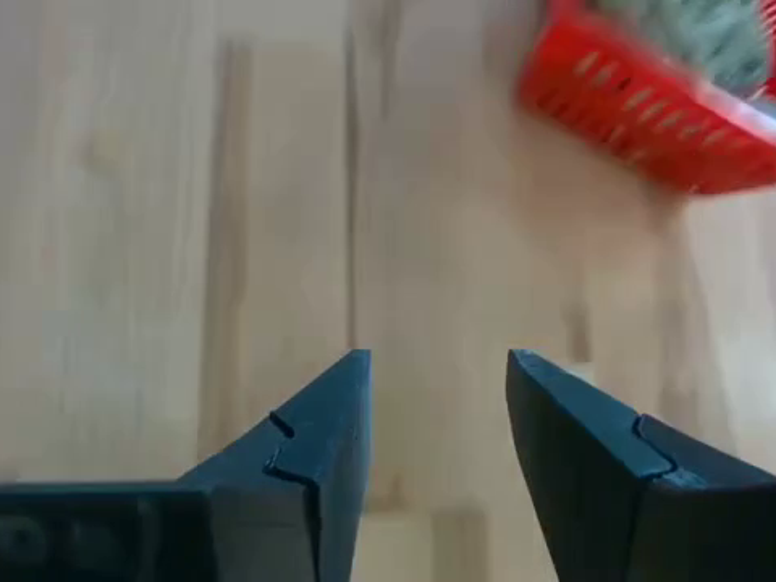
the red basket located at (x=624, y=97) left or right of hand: Right.
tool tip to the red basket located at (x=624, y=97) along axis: 8.2 centimeters.
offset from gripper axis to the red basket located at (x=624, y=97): Right by 6.0 centimeters, then up by 5.4 centimeters.
